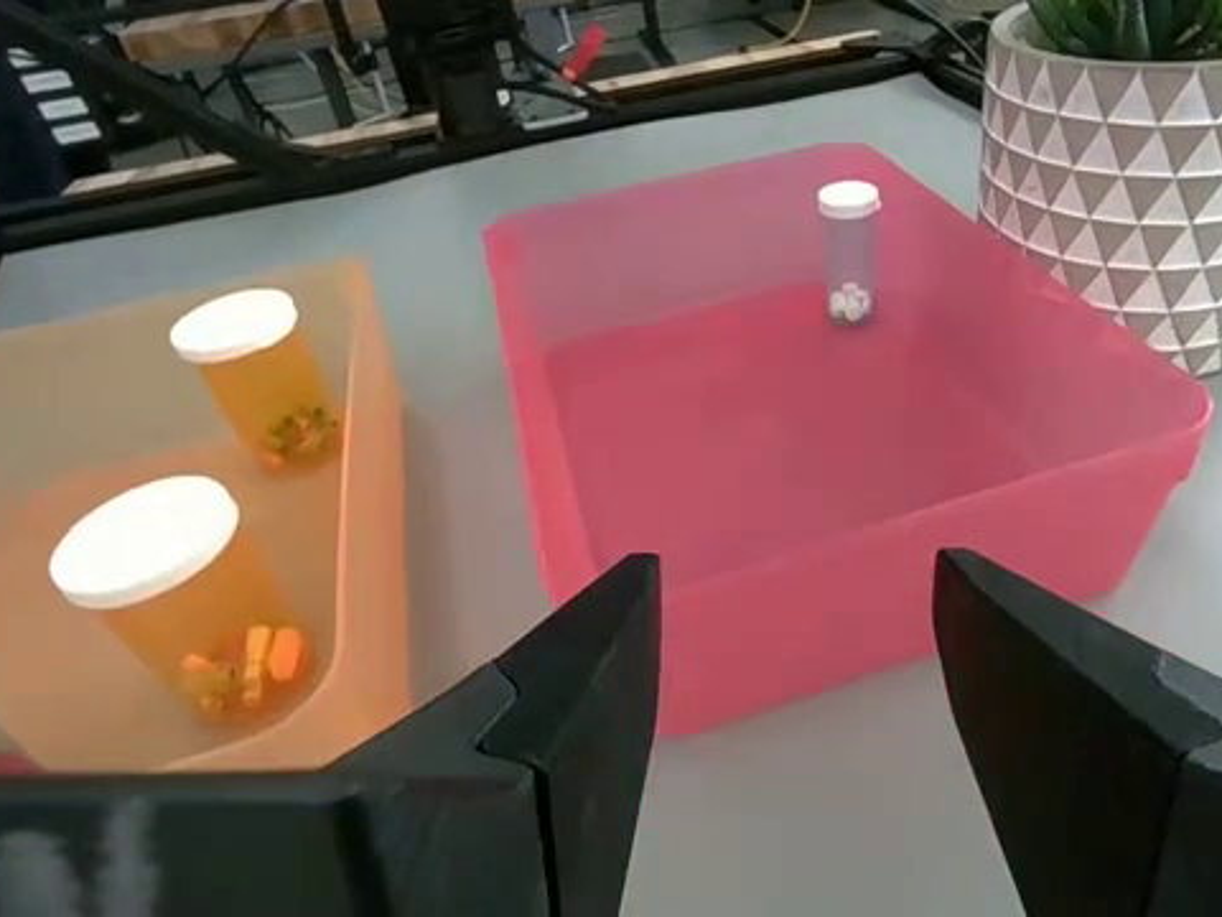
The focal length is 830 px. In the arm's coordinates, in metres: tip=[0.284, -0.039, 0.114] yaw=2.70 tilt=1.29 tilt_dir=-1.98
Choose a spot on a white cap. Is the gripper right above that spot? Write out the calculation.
White cap: at (156, 533)
Spot straight below the gripper: below the picture
Gap right in the picture ≈ -0.178 m
Gap up in the picture ≈ 0.091 m
Picture right, in the arm's axes = (cos(yaw), sin(yaw)) = (cos(2.70), sin(2.70)) = (-0.904, 0.427)
Picture up, in the arm's axes = (-sin(yaw), cos(yaw)) = (-0.427, -0.904)
Move = gap right × picture right + gap up × picture up = -0.178 × (-0.904, 0.427) + 0.091 × (-0.427, -0.904) = (0.122, -0.158) m
Goal = tip + move = (0.284, -0.039) + (0.122, -0.158) = (0.406, -0.197) m
Length of the move = √(0.122² + (-0.158)²) = 0.200 m
Lined up (within 0.02 m)? 0.200 ≥ 0.02, so no
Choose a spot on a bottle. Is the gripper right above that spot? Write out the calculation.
Bottle: at (851, 202)
Spot straight below the gripper: below the picture
Gap right in the picture ≈ 0.034 m
Gap up in the picture ≈ 0.273 m
Picture right, in the arm's axes = (cos(yaw), sin(yaw)) = (cos(2.70), sin(2.70)) = (-0.904, 0.427)
Picture up, in the arm's axes = (-sin(yaw), cos(yaw)) = (-0.427, -0.904)
Move = gap right × picture right + gap up × picture up = 0.034 × (-0.904, 0.427) + 0.273 × (-0.427, -0.904) = (-0.147, -0.232) m
Goal = tip + move = (0.284, -0.039) + (-0.147, -0.232) = (0.137, -0.271) m
Length of the move = √((-0.147)² + (-0.232)²) = 0.275 m
Lined up (within 0.02 m)? 0.275 ≥ 0.02, so no
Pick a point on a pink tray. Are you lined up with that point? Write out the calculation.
Pink tray: at (767, 444)
Spot straight below the gripper: below the picture
Gap right in the picture ≈ -0.011 m
Gap up in the picture ≈ 0.189 m
Picture right, in the arm's axes = (cos(yaw), sin(yaw)) = (cos(2.70), sin(2.70)) = (-0.904, 0.427)
Picture up, in the arm's axes = (-sin(yaw), cos(yaw)) = (-0.427, -0.904)
Move = gap right × picture right + gap up × picture up = -0.011 × (-0.904, 0.427) + 0.189 × (-0.427, -0.904) = (-0.071, -0.176) m
Goal = tip + move = (0.284, -0.039) + (-0.071, -0.176) = (0.213, -0.215) m
Length of the move = √((-0.071)² + (-0.176)²) = 0.190 m
Lined up (within 0.02 m)? 0.190 ≥ 0.02, so no
